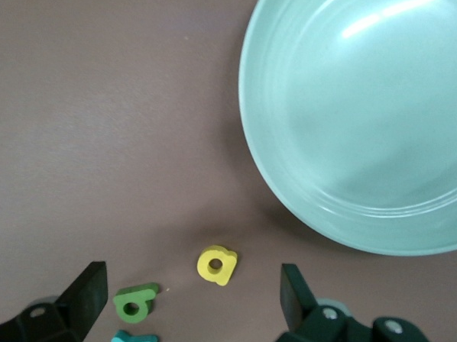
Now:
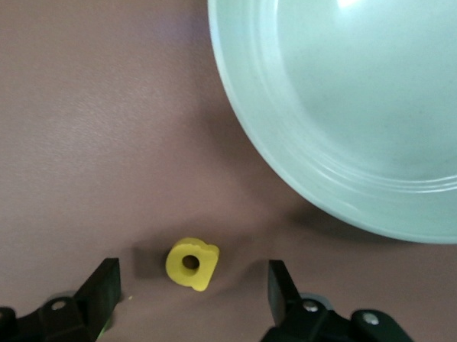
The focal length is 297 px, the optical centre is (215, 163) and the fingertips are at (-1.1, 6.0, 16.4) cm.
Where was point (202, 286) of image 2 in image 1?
[224, 282]
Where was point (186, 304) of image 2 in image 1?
[212, 296]
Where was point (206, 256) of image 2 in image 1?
[228, 259]
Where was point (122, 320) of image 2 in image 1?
[161, 307]
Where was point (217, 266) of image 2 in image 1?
[235, 267]
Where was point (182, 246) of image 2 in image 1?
[209, 252]
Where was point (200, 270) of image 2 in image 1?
[223, 270]
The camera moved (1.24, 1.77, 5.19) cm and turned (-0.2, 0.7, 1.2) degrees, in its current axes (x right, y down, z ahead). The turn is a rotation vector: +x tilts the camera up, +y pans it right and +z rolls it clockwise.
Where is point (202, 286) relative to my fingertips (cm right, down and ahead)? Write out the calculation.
Same point in image 1: (224, 282)
Lens distortion: small
Corrected for the turn = (224, 282) rotated by (0.2, -0.7, -1.2) degrees = (223, 281)
Parallax in x = 223 − 202 = 21 px
Pixels from centre = 223 − 215 = 8 px
Depth = (focal length × move right − pixels from centre × move ahead) / parallax = (297 × 1.24 − 8 × 5.19) / 21 = (368.28 − 41.52) / 21 = 326.76 / 21 = 15.6 cm
Right of the camera = (x − centre x) × depth / focal length = (202 − 215) × 15.6 / 297 = -0.7 cm
Down from the camera = (y − centre y) × depth / focal length = (286 − 163) × 15.6 / 297 = 6.5 cm
Offset = (right, down, depth) − fingertips = (-0.7, 6.5, 15.6) − (-1.1, 6.0, 16.4) = (0.4, 0.5, -0.8) cm
If I closed now, would that point be between the fingertips? yes
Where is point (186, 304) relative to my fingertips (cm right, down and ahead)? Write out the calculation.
Same point in image 1: (212, 296)
Lens distortion: small
Corrected for the turn = (212, 296) rotated by (0.2, -0.7, -1.2) degrees = (211, 295)
Parallax in x = 211 − 186 = 25 px
Pixels from centre = 211 − 215 = -4 px
Depth = (focal length × move right − pixels from centre × move ahead) / parallax = (297 × 1.24 − (-4) × 5.19) / 25 = (368.28 − (-20.76)) / 25 = 389.04 / 25 = 15.6 cm
Right of the camera = (x − centre x) × depth / focal length = (186 − 215) × 15.6 / 297 = -1.5 cm
Down from the camera = (y − centre y) × depth / focal length = (304 − 163) × 15.6 / 297 = 7.4 cm
Offset = (right, down, depth) − fingertips = (-1.5, 7.4, 15.6) − (-1.1, 6.0, 16.4) = (-0.4, 1.4, -0.8) cm
If I closed now, would that point be between the fingertips? maybe
